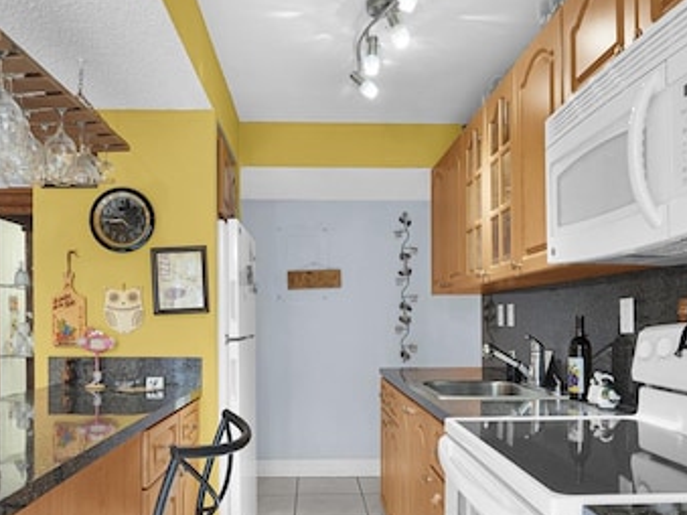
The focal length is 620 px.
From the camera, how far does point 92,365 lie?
2.81m

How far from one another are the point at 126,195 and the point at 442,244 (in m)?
1.76

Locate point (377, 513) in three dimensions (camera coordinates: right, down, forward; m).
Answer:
(0.21, 1.55, 3.62)

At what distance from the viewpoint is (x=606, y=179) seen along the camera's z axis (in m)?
1.46

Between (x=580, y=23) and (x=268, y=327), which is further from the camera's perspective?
(x=268, y=327)

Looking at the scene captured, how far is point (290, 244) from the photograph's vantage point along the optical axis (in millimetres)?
4534

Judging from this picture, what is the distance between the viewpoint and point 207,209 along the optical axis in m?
2.95

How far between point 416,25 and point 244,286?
1.45 metres

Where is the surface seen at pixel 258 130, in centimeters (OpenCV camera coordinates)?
(-56, -81, 411)

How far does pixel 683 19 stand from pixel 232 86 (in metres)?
2.70

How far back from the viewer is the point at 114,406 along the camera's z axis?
2.14m

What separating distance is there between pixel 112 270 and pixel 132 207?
0.31 metres

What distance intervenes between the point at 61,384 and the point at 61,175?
115cm

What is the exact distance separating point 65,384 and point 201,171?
118 centimetres

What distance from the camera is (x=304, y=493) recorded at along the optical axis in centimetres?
402

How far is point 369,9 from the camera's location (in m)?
2.63

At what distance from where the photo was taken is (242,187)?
4.23 meters

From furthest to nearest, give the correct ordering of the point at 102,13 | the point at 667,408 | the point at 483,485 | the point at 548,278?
the point at 548,278 → the point at 102,13 → the point at 667,408 → the point at 483,485

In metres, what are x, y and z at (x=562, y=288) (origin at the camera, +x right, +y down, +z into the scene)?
(0.95, 0.15, 2.75)

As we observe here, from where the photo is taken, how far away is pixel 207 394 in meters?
2.86

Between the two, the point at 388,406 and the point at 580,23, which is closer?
the point at 580,23

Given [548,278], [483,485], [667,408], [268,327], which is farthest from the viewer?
[268,327]

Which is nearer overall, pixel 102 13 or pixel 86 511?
pixel 86 511
